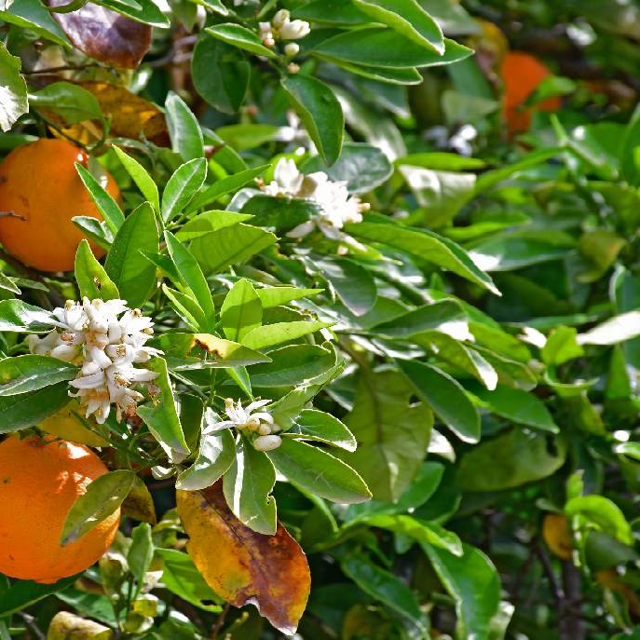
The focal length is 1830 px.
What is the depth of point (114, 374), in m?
0.842
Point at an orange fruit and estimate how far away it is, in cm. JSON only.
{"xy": [34, 508], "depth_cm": 89.3}
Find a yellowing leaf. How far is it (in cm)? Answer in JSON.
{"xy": [245, 560], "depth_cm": 91.0}
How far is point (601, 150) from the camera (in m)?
1.434
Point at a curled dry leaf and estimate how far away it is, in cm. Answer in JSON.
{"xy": [116, 115], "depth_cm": 110.3}
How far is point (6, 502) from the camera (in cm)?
89.8
